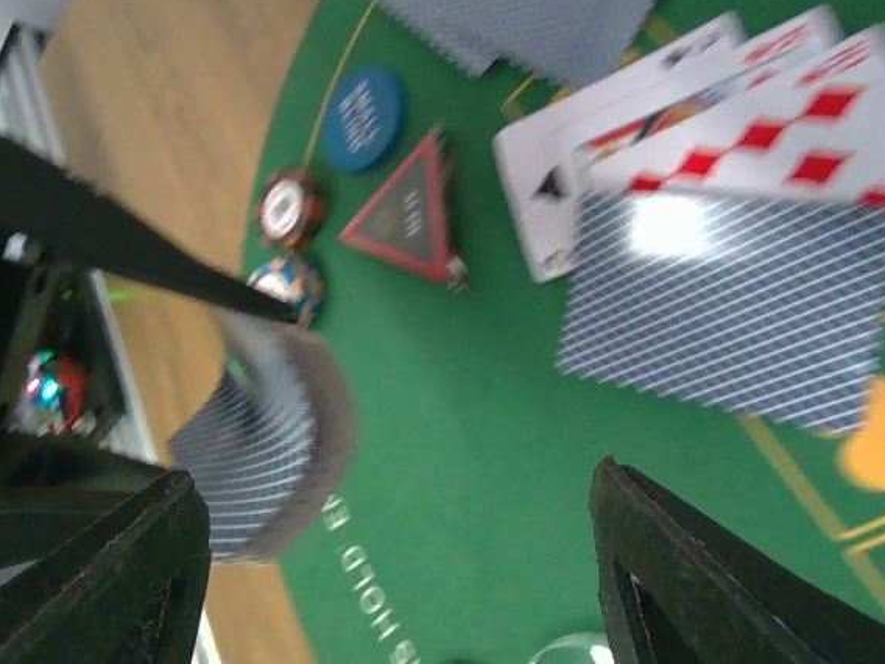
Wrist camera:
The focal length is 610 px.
From the camera's view, the blue disc is located, with respect to the hand, on the left.
the location of the red-edged triangular marker at (404, 214) relative to the blue disc at (366, 117), in camera left/right, up/down, forward/back: 1.7 centimeters right, 4.7 centimeters down and 2.5 centimeters back
